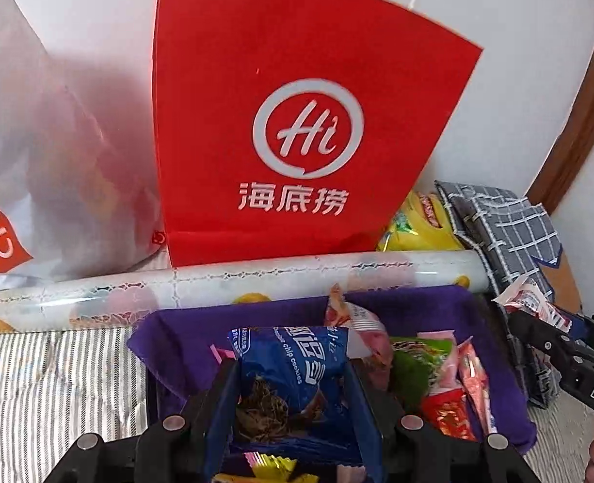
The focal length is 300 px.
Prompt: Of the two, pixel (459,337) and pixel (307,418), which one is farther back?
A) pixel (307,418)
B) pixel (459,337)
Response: B)

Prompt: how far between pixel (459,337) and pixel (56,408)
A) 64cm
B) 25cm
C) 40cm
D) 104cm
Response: C)

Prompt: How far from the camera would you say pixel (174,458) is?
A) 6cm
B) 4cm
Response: A)

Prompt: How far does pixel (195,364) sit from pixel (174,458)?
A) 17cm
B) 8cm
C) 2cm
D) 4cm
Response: A)

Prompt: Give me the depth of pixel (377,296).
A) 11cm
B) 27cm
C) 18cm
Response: B)

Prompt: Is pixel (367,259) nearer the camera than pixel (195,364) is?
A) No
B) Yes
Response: A)

